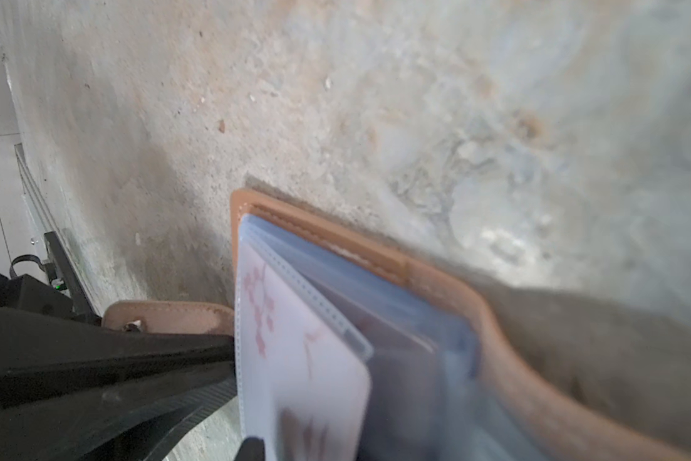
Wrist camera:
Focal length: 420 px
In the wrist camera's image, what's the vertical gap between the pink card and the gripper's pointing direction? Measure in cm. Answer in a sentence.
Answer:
I'd say 2.0 cm up.
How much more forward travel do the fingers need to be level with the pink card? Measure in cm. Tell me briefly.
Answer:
Roughly 0.9 cm.
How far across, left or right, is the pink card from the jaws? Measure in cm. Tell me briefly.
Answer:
Estimate: 0.2 cm right.
